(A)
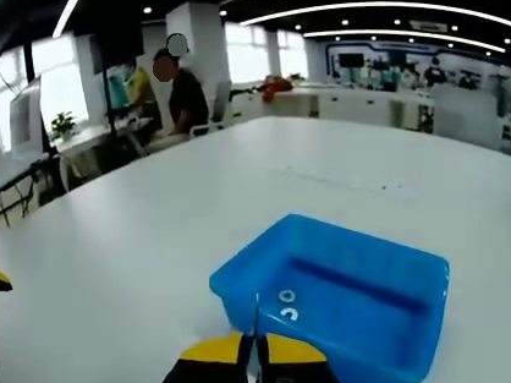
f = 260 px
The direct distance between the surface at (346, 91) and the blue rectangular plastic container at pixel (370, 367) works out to 112.8 inches.
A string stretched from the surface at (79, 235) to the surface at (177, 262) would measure 8.8 inches.
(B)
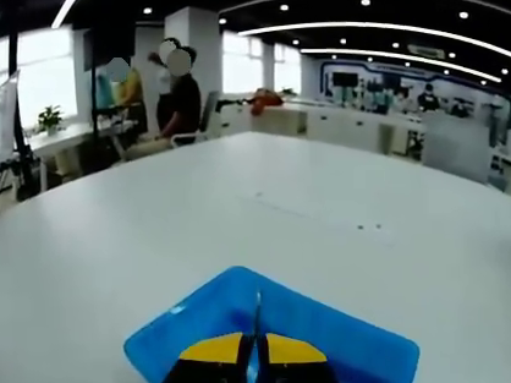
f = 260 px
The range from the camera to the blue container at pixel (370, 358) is 5.8 inches.
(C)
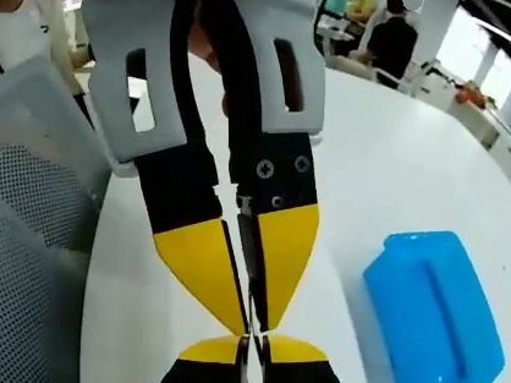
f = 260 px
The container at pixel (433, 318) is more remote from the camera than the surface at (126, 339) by 2.1 inches.
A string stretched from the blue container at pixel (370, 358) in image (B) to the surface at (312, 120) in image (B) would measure 106.6 inches.
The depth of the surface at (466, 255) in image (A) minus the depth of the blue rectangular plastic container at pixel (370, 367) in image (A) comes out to 4.6 inches.
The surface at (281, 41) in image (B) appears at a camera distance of 213.4 inches.
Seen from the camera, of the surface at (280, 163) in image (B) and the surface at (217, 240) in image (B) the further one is the surface at (280, 163) in image (B).
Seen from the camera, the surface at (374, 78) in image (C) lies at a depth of 66.5 inches.
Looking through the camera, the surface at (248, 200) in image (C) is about 3.0 inches away.
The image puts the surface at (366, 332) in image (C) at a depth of 7.3 inches.
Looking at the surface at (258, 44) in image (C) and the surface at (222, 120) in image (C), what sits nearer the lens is the surface at (258, 44) in image (C).
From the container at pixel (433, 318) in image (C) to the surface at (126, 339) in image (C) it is 11.2 inches.
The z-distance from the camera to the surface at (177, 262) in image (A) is 11.4 inches.
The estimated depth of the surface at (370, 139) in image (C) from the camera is 16.8 inches.
